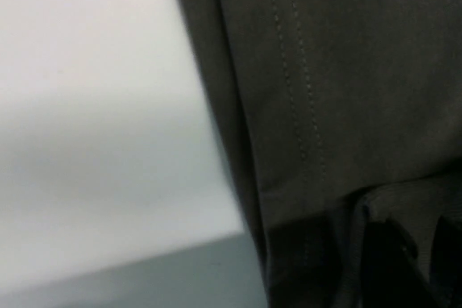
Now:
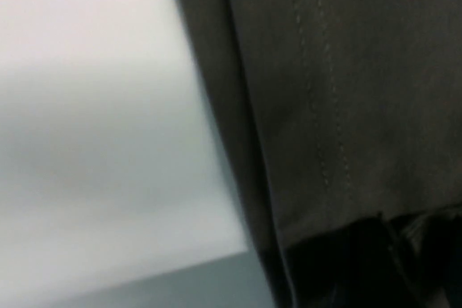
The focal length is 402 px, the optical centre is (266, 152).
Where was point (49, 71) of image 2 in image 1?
[81, 62]
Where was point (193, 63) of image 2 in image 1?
[193, 56]
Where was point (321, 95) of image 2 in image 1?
[297, 83]
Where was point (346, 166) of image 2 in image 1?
[319, 142]
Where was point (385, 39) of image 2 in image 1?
[349, 38]
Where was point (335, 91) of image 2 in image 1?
[308, 80]
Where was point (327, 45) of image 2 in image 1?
[301, 42]
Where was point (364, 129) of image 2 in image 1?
[334, 111]
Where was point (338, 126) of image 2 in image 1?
[312, 109]
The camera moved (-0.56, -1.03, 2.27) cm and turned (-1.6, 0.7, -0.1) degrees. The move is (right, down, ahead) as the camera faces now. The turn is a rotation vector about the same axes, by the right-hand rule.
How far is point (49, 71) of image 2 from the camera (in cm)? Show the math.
Same point in image 1: (81, 62)
Lens distortion: small
Corrected for the turn = (81, 62) rotated by (1.6, -0.7, 0.1) degrees = (74, 49)
Disparity in x = 74 - 49 = 25 px
Pixels from centre = 74 - 266 = -192 px
Depth = (focal length * move right - pixels from centre * move ahead) / disparity = (402 * (-0.56) - (-192) * 2.27) / 25 = (-225.12 - (-435.84)) / 25 = 210.72 / 25 = 8.4 cm
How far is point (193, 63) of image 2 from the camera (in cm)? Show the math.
Same point in image 1: (193, 56)
Lens distortion: small
Corrected for the turn = (193, 56) rotated by (1.6, -0.7, 0.1) degrees = (188, 44)
Disparity in y = 44 - 63 = -19 px
Pixels from centre = 44 - 152 = -108 px
Depth = (focal length * move down - pixels from centre * move ahead) / disparity = (402 * (-1.03) - (-108) * 2.27) / (-19) = (-414.06 - (-245.16)) / (-19) = -168.9 / (-19) = 8.9 cm
